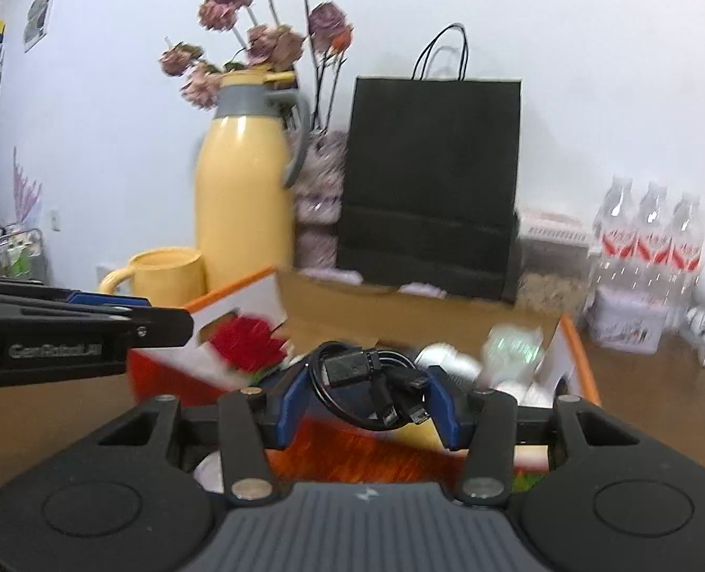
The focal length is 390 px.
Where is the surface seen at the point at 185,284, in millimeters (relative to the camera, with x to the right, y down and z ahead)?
(-201, -1, 445)

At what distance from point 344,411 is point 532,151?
560 millimetres

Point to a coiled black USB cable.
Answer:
[371,382]

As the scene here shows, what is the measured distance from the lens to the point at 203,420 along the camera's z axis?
0.09 meters

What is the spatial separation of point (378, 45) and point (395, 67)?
0.179ft

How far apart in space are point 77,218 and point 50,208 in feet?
0.93

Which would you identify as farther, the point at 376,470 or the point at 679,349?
the point at 679,349

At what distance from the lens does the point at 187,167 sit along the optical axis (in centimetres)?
85.6

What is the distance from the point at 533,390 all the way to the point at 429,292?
0.500 feet

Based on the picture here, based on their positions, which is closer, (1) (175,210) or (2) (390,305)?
(2) (390,305)

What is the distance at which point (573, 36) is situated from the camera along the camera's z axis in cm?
45.7

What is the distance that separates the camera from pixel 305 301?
17.85 inches

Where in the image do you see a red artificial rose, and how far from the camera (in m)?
[247,342], 0.277 m

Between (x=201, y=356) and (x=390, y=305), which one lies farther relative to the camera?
(x=390, y=305)

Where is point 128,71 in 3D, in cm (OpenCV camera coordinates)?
(-65.6, -61.1, 88.1)

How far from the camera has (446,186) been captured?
51.4cm

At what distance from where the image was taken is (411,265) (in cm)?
56.4

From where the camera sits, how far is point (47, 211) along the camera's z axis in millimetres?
1289

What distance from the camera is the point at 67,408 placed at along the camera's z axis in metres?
0.27
